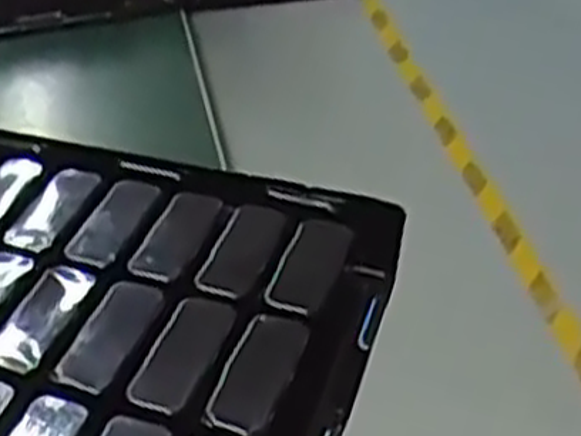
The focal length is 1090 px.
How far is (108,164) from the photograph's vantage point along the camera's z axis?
541 mm

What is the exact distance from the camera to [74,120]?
0.757 metres

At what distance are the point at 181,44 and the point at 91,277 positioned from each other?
32.1cm

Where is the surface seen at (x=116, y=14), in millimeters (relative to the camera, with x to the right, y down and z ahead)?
(-124, -144, 764)

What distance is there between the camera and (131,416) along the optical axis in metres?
0.391

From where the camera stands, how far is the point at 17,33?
0.731 metres

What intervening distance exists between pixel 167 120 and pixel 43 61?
9.8 cm

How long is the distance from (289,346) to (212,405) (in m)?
0.047

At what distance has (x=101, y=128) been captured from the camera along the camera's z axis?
2.500ft

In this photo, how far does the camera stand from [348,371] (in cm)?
46.2

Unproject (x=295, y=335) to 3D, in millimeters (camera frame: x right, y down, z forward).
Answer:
(1, 47, 432)

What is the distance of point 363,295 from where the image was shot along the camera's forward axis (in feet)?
1.655

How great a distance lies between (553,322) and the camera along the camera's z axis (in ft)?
5.282

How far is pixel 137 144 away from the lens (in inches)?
29.66

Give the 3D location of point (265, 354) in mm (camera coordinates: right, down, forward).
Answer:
(-10, 53, 423)
